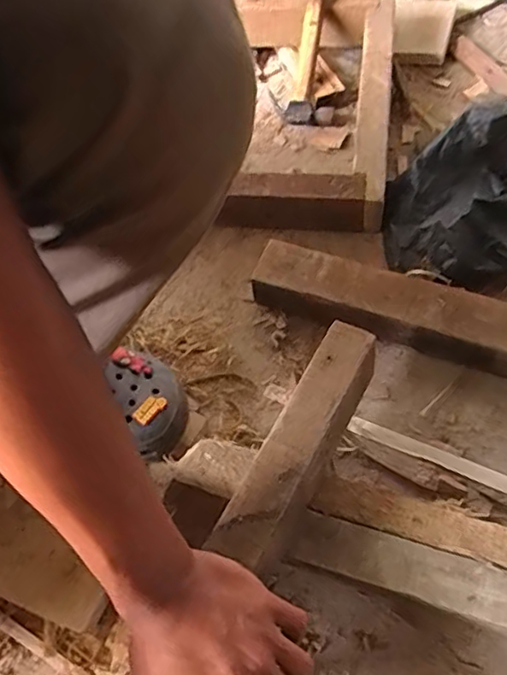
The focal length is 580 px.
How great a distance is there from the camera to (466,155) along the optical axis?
0.697 meters

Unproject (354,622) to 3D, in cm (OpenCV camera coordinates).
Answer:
(8.8, 24.9, 49.5)

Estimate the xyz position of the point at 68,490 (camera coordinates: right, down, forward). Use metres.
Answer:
(-0.089, 0.075, 0.285)

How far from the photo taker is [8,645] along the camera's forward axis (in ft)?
1.667

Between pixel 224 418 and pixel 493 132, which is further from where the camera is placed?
pixel 493 132

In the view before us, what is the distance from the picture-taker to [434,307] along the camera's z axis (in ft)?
1.994

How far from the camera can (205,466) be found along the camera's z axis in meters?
0.520

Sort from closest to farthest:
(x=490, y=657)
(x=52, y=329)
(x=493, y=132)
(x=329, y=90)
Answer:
(x=52, y=329) → (x=490, y=657) → (x=493, y=132) → (x=329, y=90)

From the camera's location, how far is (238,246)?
737mm

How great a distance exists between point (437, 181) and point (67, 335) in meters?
0.574

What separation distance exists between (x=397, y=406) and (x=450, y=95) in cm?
51.9

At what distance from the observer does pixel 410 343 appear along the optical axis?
0.622m

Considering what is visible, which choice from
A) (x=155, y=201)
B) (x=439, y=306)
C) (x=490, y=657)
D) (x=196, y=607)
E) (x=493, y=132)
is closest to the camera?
(x=155, y=201)

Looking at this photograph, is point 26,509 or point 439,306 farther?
point 439,306

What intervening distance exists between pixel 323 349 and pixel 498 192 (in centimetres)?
32.2

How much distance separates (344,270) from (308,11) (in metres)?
0.403

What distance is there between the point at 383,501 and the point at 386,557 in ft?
0.152

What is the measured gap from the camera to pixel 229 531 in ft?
1.395

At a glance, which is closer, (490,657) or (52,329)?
(52,329)

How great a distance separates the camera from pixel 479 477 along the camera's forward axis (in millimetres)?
553

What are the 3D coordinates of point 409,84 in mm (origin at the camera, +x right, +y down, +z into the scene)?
(229, -370, 861)

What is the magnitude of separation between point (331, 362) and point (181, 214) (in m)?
0.235

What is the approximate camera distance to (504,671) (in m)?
0.463
